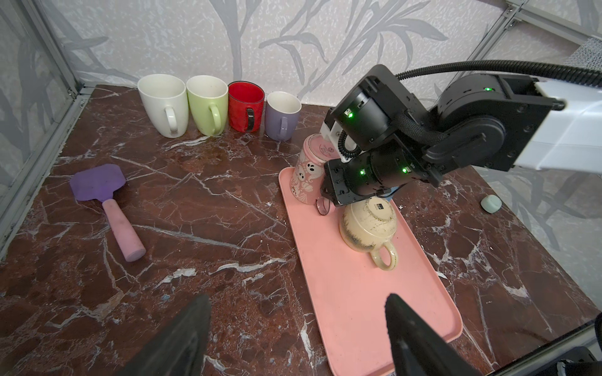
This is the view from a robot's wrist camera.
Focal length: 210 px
[request] So is the pink mug at (x=306, y=175) left of the fingers, or right of them?
[reply] Right.
[request] Q: how far are the fingertips from the pink tray at (x=358, y=309)? Round it.
[reply] Roughly 31 cm.
[request] How far ahead of your fingertips is the pink mug at (x=306, y=175), counting only the way the gripper faces? Round it.
[reply] Roughly 31 cm.
